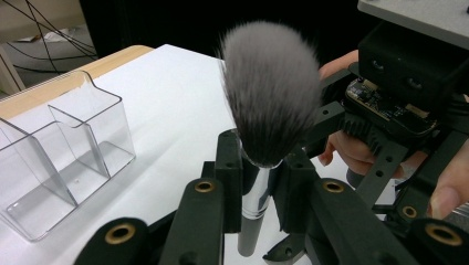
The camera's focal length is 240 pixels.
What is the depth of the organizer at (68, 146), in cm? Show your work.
Physical size ≈ 11.1 cm
Opposite edges: (11, 99), (91, 193)
Size in the image = √((91 − 11)² + (193 − 99)²) = 123 px
Distance = focal length × physical size / size in the image = 240 × 11.1 / 123 = 21.7 cm
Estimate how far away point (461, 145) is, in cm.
11.6
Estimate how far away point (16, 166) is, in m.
0.174
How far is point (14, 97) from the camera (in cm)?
20.9
